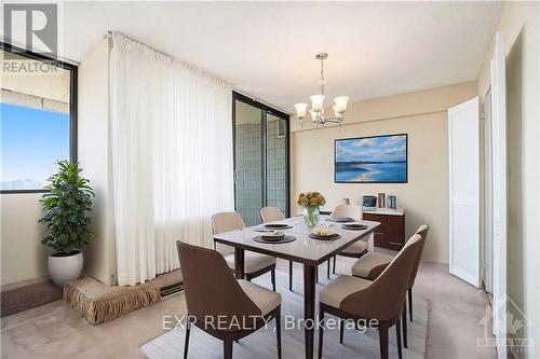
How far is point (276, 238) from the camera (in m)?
1.947
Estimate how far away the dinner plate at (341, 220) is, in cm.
278.7
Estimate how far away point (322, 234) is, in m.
2.012
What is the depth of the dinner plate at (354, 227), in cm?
239.3
